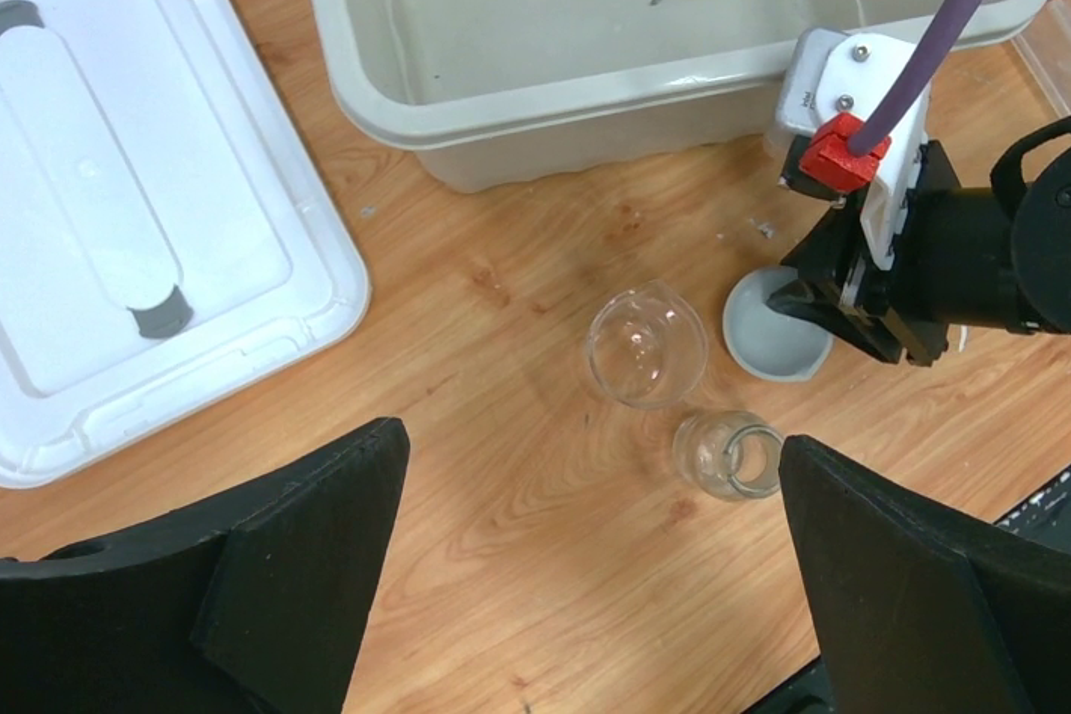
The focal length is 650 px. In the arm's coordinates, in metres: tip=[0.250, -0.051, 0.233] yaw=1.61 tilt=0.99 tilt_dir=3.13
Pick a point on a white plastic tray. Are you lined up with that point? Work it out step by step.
White plastic tray: at (136, 200)
Going straight down, the gripper lands at: (563, 435)
Error right in the image ≈ -0.237 m
Error up in the image ≈ 0.123 m
Image right, in the arm's axes = (cos(yaw), sin(yaw)) = (cos(1.61), sin(1.61)) = (-0.039, 0.999)
Image up, in the arm's axes = (-sin(yaw), cos(yaw)) = (-0.999, -0.039)
Move = error right × image right + error up × image up = -0.237 × (-0.039, 0.999) + 0.123 × (-0.999, -0.039) = (-0.114, -0.242) m
Target = tip + move = (0.250, -0.051) + (-0.114, -0.242) = (0.136, -0.293) m
Length of the move = √((-0.114)² + (-0.242)²) = 0.268 m
Lined up (within 0.02 m)? 0.268 ≥ 0.02, so no
